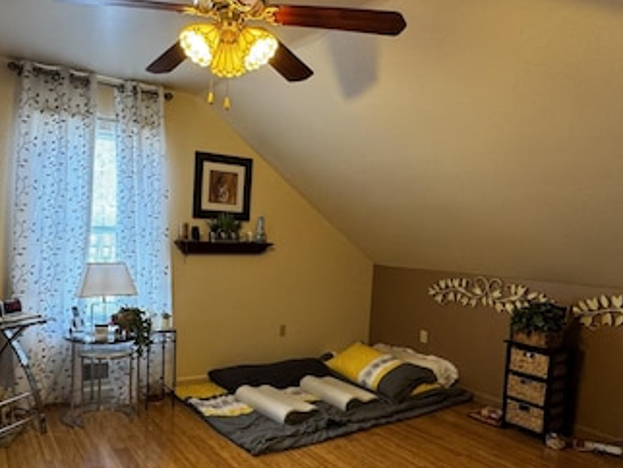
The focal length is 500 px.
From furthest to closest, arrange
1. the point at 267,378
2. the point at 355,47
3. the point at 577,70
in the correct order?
the point at 267,378, the point at 355,47, the point at 577,70

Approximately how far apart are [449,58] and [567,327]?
2243mm

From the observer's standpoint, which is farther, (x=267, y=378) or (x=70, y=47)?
(x=267, y=378)

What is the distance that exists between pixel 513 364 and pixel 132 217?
9.94ft

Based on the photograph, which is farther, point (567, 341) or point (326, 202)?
point (326, 202)

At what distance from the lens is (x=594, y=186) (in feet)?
10.0

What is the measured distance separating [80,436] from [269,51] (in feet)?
8.65

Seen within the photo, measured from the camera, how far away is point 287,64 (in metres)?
2.19

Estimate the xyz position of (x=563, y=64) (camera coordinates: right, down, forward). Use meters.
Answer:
(1.10, -0.74, 2.52)

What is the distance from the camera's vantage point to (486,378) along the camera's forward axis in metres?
4.34

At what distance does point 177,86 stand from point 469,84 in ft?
7.09

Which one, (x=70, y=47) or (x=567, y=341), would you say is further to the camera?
(x=567, y=341)

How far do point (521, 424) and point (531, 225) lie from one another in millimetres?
1413

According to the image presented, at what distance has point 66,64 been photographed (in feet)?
11.1

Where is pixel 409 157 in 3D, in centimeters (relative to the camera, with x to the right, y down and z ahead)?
(63, -49, 358)

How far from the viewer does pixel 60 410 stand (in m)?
3.36

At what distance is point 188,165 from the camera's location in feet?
13.6

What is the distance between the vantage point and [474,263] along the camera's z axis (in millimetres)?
4348

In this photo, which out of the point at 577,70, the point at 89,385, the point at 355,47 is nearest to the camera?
the point at 577,70

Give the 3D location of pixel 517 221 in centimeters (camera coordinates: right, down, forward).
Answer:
(134, -6, 362)

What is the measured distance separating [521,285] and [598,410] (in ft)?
3.32

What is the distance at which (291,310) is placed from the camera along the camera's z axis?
4.86m

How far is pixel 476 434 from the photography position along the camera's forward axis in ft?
12.0
